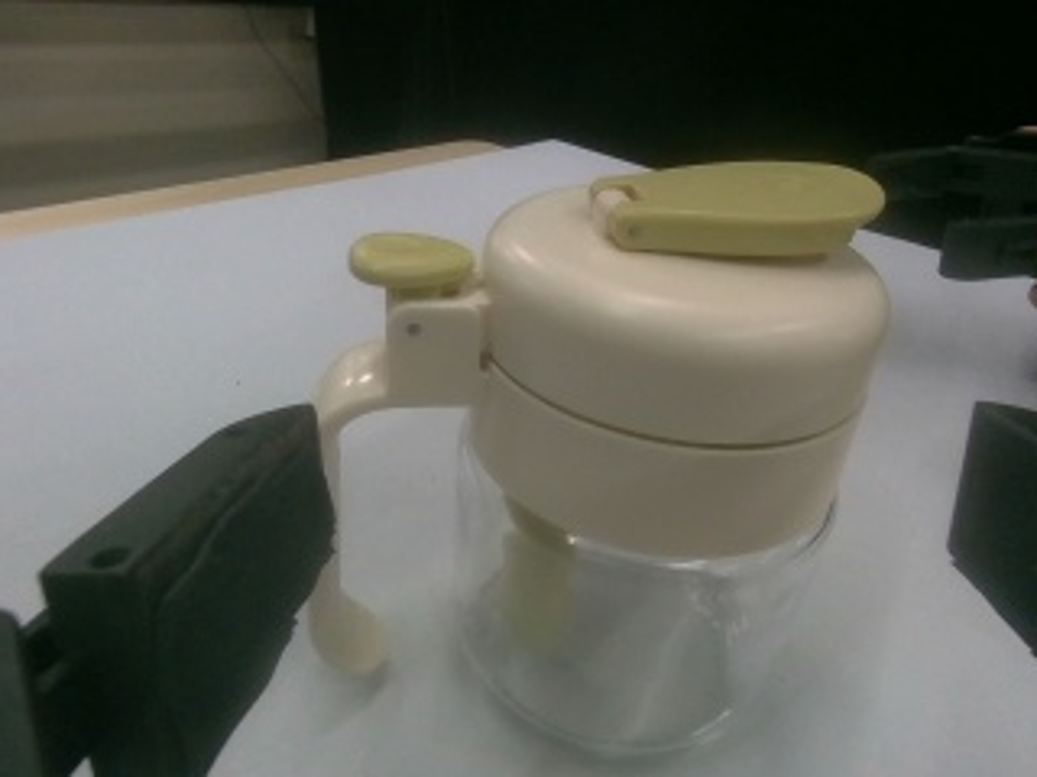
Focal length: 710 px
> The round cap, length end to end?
0.069 meters
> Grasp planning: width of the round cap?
0.040 meters
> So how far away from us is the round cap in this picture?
0.108 meters
